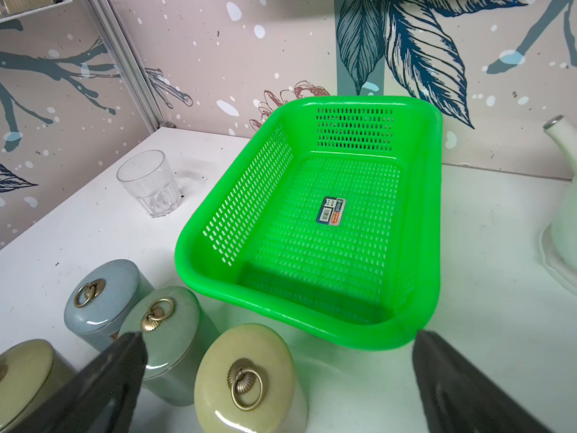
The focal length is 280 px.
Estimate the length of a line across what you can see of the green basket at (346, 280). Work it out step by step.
Actual span ≈ 26.8 cm
Opposite edges: (189, 220), (439, 223)
Apparent span = √((439 - 189)² + (223 - 220)²) = 250 px
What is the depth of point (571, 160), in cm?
25.5
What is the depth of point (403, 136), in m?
0.462
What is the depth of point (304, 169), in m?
0.522
